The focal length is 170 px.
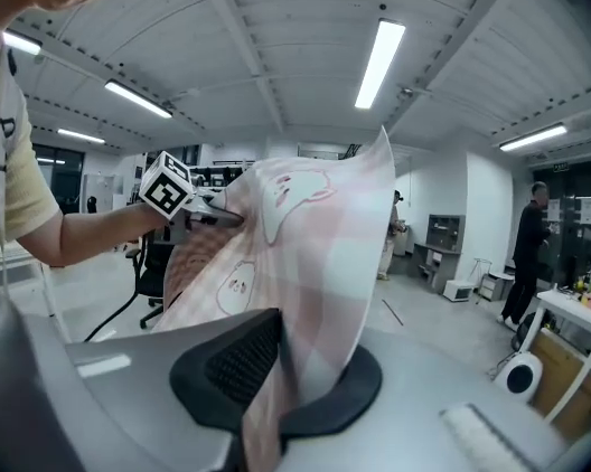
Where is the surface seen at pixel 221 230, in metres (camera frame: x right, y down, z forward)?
(-0.148, -0.009, 0.316)

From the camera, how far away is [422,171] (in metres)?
2.76

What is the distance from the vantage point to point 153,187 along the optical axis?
0.596 ft

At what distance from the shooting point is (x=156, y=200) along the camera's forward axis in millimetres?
191

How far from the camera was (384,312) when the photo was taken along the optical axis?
1465 mm

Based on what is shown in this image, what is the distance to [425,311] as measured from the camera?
54.04 inches

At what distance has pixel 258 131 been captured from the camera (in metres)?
2.78

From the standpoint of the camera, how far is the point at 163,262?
44.57 inches

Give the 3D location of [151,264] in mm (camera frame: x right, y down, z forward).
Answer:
(-1120, 238, 1056)

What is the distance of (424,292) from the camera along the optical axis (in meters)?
1.71

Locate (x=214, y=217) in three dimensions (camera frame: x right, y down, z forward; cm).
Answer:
(-14.0, -3.1, 27.0)

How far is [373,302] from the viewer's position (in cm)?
167.0

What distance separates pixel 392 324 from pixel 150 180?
1738 millimetres

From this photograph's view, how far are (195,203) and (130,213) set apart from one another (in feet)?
0.44
